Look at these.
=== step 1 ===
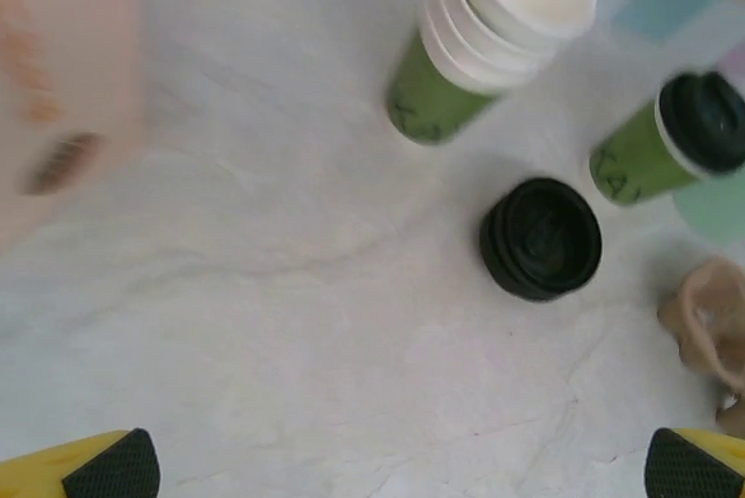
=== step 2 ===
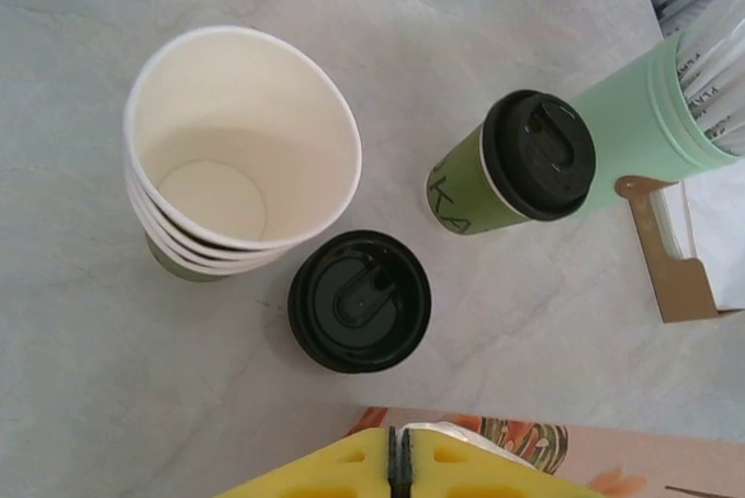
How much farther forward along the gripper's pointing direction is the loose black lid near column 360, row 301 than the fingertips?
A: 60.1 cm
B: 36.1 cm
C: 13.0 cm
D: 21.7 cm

D

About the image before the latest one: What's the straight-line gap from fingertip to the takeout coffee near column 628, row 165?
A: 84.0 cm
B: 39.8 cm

B

